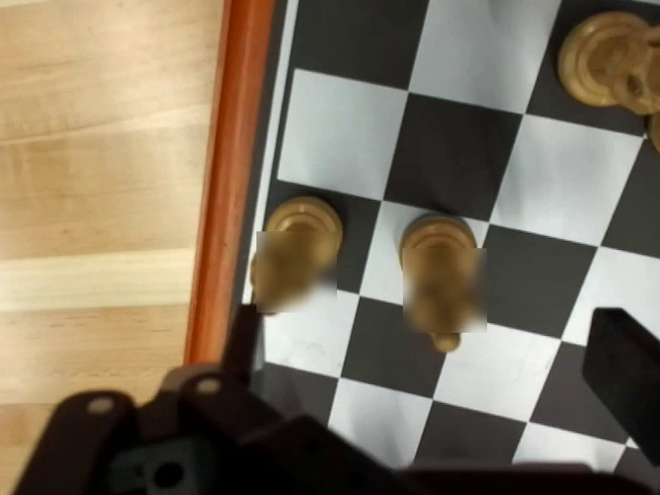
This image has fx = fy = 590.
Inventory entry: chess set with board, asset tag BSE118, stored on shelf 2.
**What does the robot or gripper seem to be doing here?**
It seems to be positioned over a chessboard to pick up or move a chess piece.

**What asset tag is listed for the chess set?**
The chess set's asset tag is BSE118.

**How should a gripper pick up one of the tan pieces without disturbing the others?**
Close gently around the piece's sides and lift it straight up, keeping clear of its neighbours.

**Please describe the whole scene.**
A black and white checkered board with a reddish-brown edge lies on a pale wooden surface. A few tan pieces stand on it, two near the middle left and more at the upper right, and parts of the two nearest ones look blurred. Dark gripper parts show along the bottom and at the right edge.

**Can you tell if the chessboard seen at x=451, y=157 is closer to the camera than the surface at x=510, y=420?**
Yes.

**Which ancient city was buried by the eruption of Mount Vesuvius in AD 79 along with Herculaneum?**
Pompeii was buried by that eruption along with Herculaneum.

